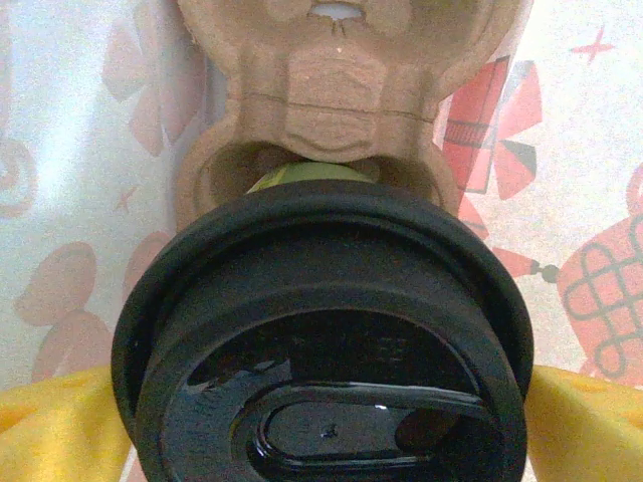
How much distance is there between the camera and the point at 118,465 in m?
0.09

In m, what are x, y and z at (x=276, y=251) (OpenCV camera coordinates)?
(-0.008, 0.002, 0.073)

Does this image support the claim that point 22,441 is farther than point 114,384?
No

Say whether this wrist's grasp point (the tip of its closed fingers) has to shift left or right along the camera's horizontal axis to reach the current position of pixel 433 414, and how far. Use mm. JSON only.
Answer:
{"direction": "right", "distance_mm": 21}

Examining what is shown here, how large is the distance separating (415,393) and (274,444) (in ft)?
0.10

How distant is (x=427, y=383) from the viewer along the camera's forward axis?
70mm

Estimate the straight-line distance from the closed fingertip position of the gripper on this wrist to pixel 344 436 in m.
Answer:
0.02

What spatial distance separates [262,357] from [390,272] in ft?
0.09

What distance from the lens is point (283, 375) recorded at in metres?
0.07

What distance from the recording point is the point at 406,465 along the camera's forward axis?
7.9cm

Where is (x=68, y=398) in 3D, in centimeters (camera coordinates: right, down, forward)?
(-4.7, 2.9, 7.2)

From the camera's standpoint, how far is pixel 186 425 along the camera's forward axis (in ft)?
0.23

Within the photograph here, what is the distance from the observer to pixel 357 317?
0.216 feet

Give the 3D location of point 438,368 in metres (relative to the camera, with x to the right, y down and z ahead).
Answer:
(0.021, 0.022, 0.069)

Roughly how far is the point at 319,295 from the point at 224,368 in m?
0.02

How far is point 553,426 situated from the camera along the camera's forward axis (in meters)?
0.08

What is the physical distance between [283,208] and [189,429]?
0.04m

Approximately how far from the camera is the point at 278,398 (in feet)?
0.22

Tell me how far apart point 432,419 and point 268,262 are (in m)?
0.04

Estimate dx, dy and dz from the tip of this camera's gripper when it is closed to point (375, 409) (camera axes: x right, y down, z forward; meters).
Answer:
(0.009, -0.002, -0.019)

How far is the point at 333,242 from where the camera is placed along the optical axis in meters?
0.07
